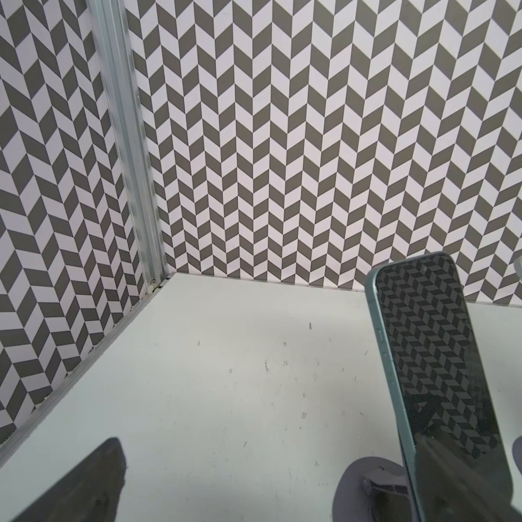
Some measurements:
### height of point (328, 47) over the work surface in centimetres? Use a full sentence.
Relative to the work surface, the height of point (328, 47) is 30.4 centimetres.

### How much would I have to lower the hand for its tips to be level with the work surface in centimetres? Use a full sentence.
To bring its tips level with the work surface, the hand must descend 15.3 centimetres.

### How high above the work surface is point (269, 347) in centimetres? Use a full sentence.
Point (269, 347) is 0.0 centimetres above the work surface.

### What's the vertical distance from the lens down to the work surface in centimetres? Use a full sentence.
The camera is 24.4 centimetres above the work surface.

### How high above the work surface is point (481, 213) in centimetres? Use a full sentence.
Relative to the work surface, the height of point (481, 213) is 12.0 centimetres.

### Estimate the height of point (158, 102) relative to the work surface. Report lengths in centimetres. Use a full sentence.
Point (158, 102) is 24.6 centimetres above the work surface.

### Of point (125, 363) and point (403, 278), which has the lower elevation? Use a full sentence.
Of point (125, 363) and point (403, 278), point (125, 363) is lower.

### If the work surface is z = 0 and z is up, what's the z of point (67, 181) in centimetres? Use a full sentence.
Point (67, 181) is 16.6 centimetres above the work surface.

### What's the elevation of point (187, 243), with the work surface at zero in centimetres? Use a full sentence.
Measured up from the work surface, point (187, 243) is at 3.8 centimetres.

